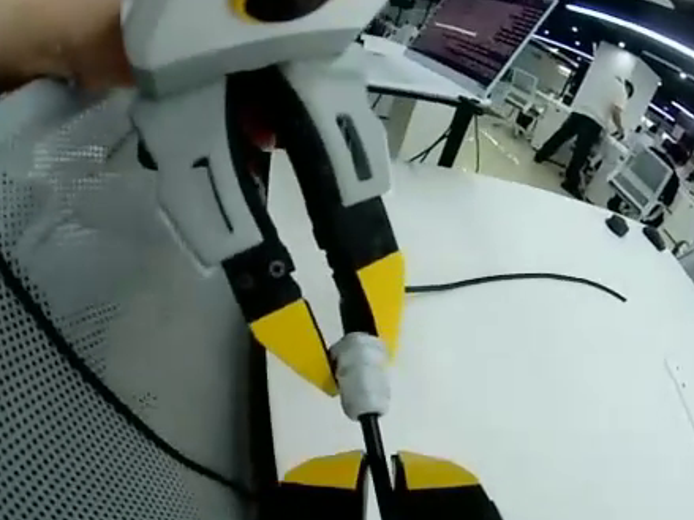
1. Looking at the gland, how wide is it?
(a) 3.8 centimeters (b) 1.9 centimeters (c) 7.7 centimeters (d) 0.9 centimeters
(b) 1.9 centimeters
